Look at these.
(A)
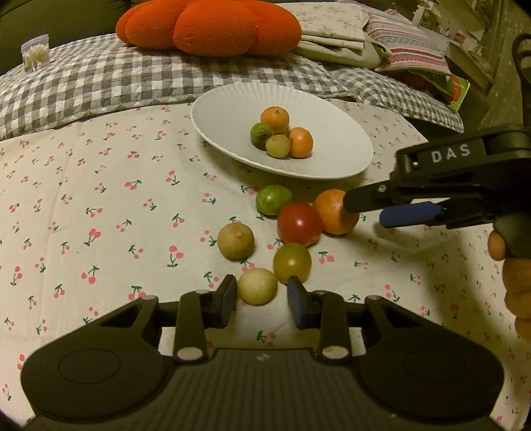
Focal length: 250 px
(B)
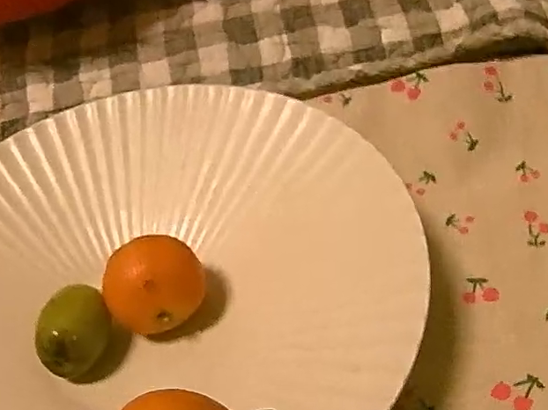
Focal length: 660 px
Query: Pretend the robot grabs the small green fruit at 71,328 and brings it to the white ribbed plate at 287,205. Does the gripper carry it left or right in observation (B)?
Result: right
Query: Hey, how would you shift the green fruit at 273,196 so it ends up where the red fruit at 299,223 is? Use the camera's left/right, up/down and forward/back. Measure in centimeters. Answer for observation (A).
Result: 1.9 cm to the right, 2.2 cm down, 1.7 cm back
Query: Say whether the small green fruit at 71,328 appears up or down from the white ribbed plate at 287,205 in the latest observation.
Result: down
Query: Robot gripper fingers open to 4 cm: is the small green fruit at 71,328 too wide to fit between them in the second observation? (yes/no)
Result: no
